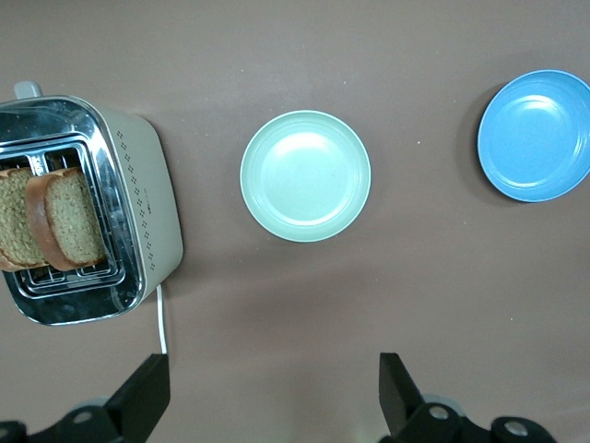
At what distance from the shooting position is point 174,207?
21.34 inches

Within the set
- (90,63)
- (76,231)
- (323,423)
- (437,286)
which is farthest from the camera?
(323,423)

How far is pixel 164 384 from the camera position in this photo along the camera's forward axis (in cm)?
14.4

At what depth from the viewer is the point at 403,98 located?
548 mm

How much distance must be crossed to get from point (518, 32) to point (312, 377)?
64.4cm

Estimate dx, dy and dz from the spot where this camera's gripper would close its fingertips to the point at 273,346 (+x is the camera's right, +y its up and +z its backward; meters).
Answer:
(-0.032, -0.146, -0.450)

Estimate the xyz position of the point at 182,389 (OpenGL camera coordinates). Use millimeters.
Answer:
(-203, -289, -623)

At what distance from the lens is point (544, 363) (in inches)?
25.07

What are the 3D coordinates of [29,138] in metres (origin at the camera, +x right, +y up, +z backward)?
(-0.277, 0.089, -0.365)

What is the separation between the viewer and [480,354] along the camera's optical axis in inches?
24.80

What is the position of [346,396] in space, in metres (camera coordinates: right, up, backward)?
(0.086, -0.306, -0.636)

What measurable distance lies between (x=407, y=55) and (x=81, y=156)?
1.521 feet

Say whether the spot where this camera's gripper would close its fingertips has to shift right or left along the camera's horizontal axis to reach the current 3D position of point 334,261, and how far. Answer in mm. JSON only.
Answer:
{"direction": "right", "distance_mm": 70}

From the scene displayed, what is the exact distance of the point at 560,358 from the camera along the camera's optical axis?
636mm

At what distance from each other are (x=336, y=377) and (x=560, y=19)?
0.671 meters

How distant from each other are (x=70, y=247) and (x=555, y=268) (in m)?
0.716

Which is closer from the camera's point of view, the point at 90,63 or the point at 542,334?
the point at 90,63

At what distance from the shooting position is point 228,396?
0.629 m

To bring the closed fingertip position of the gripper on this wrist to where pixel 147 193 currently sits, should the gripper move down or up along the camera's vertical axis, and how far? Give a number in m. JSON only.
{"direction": "up", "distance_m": 0.102}

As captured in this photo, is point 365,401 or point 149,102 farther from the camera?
point 365,401

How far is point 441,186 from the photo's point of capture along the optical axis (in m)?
0.574

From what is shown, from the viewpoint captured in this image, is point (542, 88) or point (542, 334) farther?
point (542, 334)

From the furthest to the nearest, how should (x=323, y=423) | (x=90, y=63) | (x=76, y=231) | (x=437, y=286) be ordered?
(x=323, y=423) → (x=437, y=286) → (x=90, y=63) → (x=76, y=231)

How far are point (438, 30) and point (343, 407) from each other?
2.107ft

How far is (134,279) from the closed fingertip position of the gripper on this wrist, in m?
0.296

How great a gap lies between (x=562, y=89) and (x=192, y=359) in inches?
29.05

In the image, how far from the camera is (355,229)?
583mm
